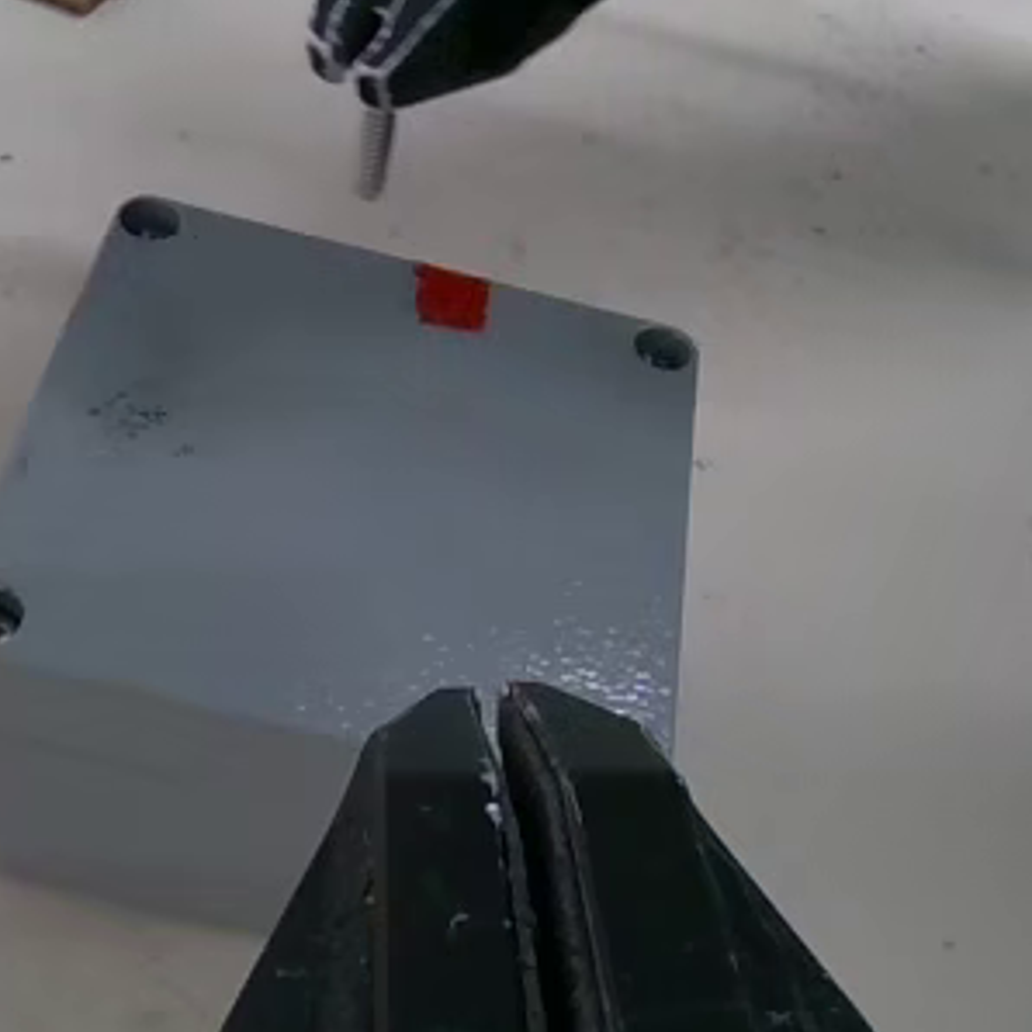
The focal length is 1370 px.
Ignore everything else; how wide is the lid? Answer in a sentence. From the image, the width of the lid is estimated at 0.075 meters.
